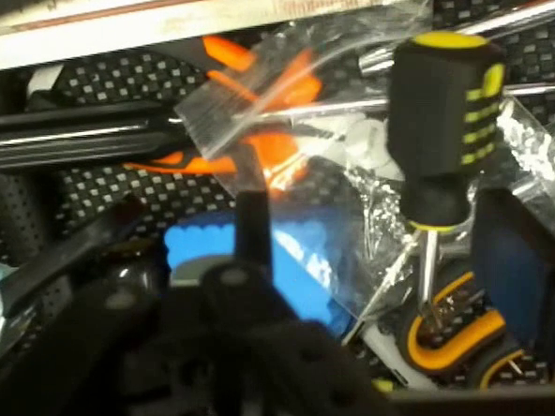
| closer one (point x=277, y=310, the scissors at x=456, y=351) | point x=277, y=310 |
| closer one (point x=101, y=314, point x=353, y=126) | point x=101, y=314 |
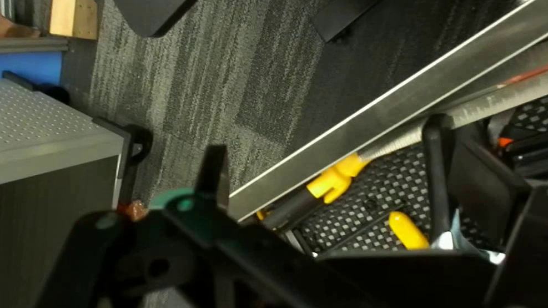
| closer one (the grey cabinet at x=18, y=128, point x=141, y=164) | grey cabinet at x=18, y=128 |
| closer one (point x=109, y=104, point x=287, y=14) | point x=287, y=14 |
